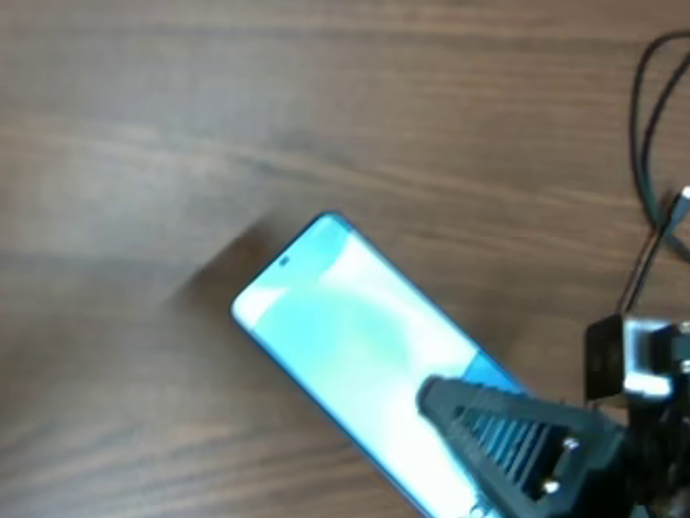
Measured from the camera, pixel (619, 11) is 51.4 cm away.
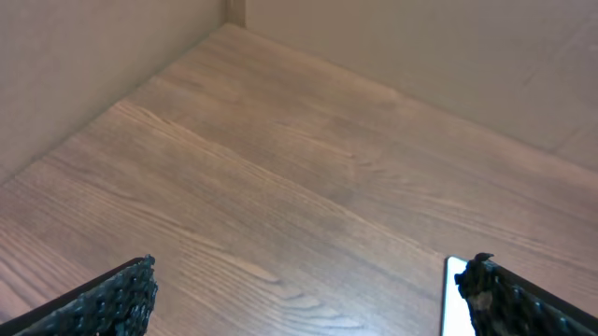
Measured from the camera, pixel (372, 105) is 69.8 cm away.
